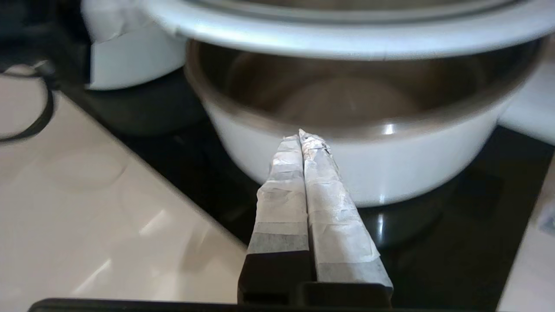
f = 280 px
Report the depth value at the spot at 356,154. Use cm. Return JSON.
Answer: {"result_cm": 19.2}
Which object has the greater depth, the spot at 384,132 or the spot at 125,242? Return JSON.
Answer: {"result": "spot at 125,242"}
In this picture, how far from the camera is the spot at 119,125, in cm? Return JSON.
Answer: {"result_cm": 39.8}
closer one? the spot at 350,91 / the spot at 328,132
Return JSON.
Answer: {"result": "spot at 328,132"}
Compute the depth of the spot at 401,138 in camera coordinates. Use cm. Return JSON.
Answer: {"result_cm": 17.9}
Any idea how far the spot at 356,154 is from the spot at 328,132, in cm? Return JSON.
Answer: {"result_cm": 2.8}
